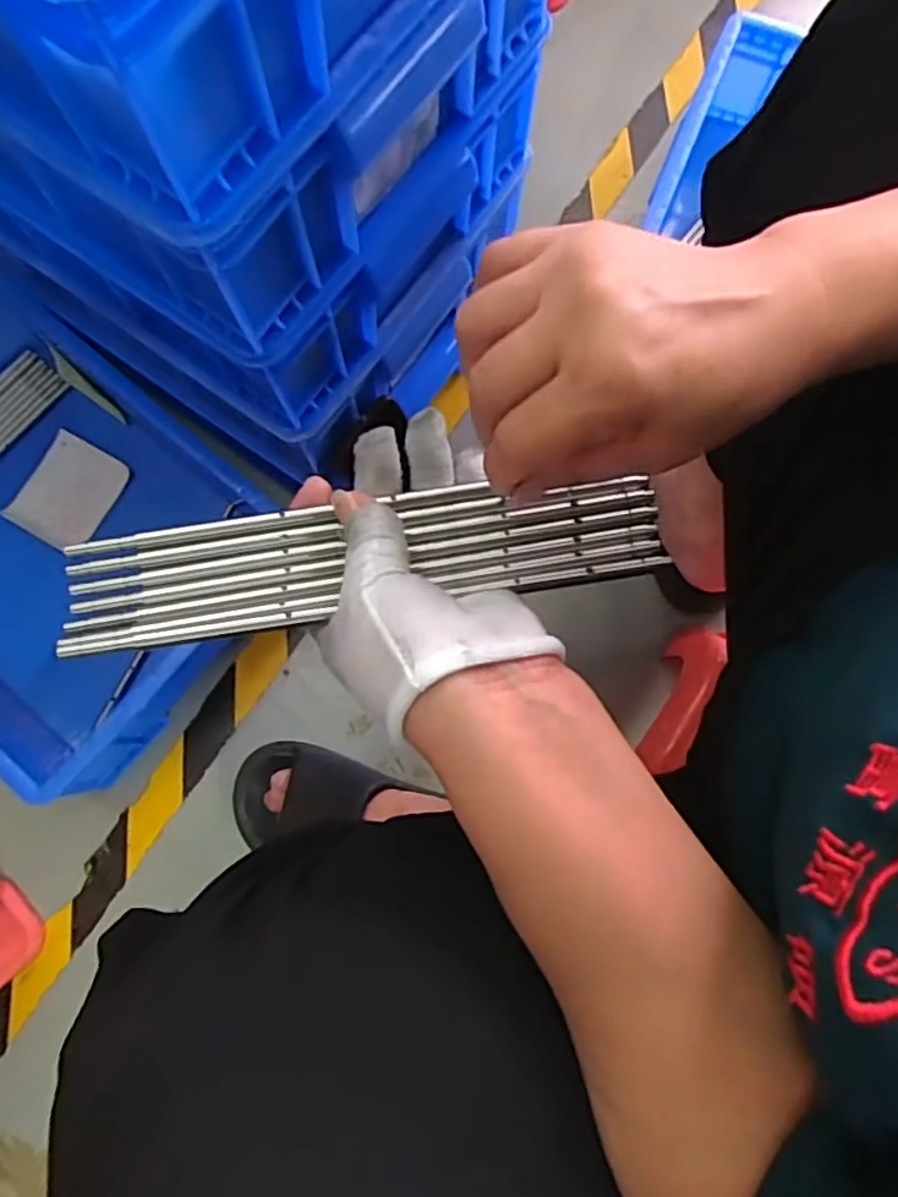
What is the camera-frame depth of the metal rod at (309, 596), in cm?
29.9
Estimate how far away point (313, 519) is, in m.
0.31
